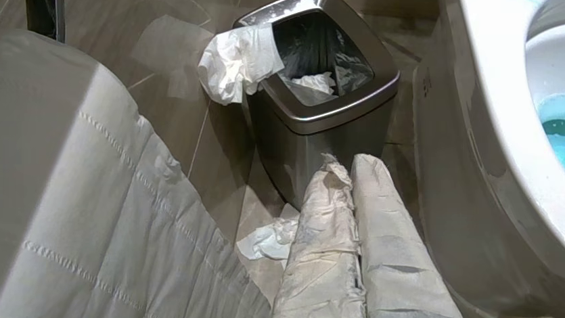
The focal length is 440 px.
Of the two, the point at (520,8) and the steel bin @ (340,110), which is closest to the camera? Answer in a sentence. The point at (520,8) is nearer.
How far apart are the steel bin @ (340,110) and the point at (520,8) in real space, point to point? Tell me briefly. Around 224 millimeters, point to point.
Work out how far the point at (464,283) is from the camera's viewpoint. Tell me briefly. Depth: 605 millimeters.
